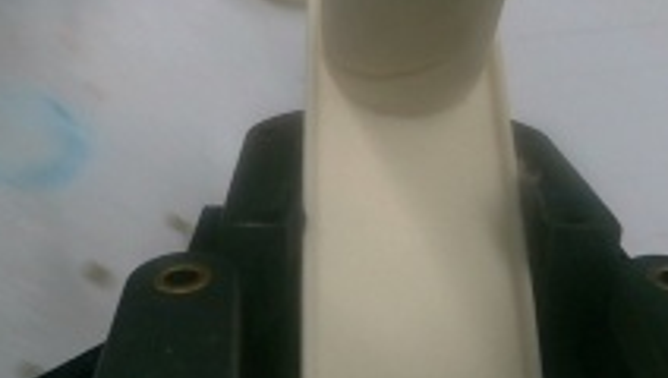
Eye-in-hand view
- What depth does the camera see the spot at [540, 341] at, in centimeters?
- About 8.1 centimeters.
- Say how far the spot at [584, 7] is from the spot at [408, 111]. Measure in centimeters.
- About 31.9 centimeters.
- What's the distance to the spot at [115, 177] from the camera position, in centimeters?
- About 23.8 centimeters.
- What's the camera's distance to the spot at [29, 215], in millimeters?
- About 222 millimeters.
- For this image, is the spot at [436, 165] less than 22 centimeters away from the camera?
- Yes.
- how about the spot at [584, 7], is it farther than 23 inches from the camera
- No.
